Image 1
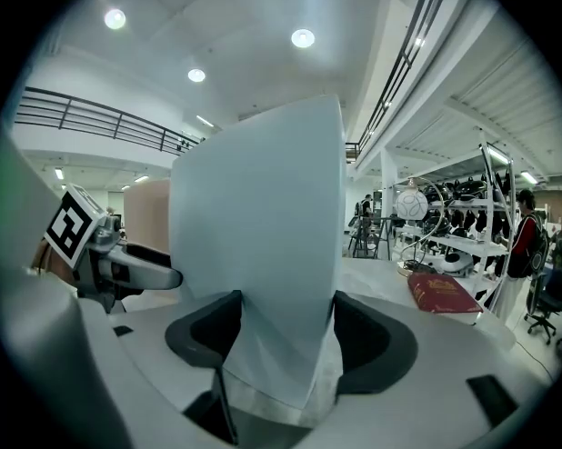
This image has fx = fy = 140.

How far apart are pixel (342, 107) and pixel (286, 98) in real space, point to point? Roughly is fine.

Approximately 2.7 meters.

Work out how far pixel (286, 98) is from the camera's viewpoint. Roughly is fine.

Approximately 4.8 meters.

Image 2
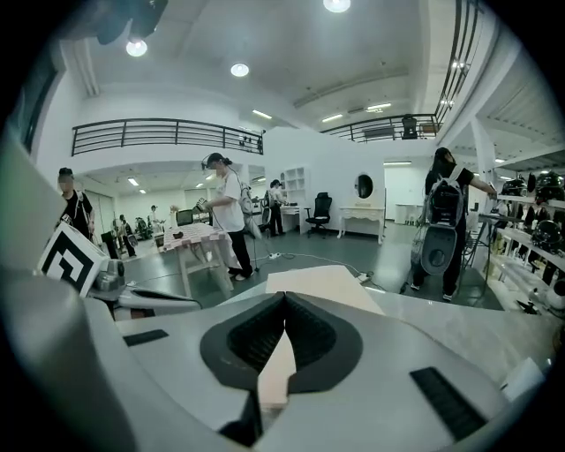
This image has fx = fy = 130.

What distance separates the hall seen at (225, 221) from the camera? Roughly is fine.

Approximately 1.5 meters.

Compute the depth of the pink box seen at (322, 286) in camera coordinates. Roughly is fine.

Approximately 0.3 meters.

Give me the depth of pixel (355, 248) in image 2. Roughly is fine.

Approximately 2.5 meters.

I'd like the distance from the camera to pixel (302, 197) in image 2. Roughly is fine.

Approximately 3.9 meters.

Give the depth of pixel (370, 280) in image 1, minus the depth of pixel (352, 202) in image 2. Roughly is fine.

-2.6 meters.

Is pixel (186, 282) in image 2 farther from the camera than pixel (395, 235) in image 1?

No.

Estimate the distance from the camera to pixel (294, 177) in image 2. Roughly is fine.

Approximately 3.9 meters.

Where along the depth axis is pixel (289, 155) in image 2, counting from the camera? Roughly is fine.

Approximately 3.9 meters.

